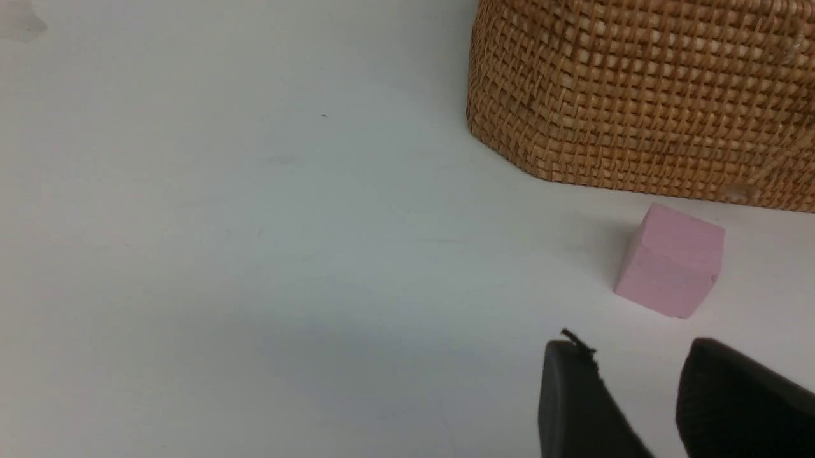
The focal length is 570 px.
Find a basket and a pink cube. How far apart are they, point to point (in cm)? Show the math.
Basket: at (644, 96), depth ≈ 28.5 cm
Pink cube: at (672, 264), depth ≈ 24.9 cm
Difference across the image ≈ 8.2 cm
Depth difference = 28.5 - 24.9 = 3.6 cm
Distance = sqrt(difference across the image^2 + depth difference^2) = sqrt(8.2^2 + 3.6^2) = 9.0 cm
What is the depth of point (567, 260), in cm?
28.5
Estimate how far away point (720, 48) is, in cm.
26.8
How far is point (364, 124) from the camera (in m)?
0.340
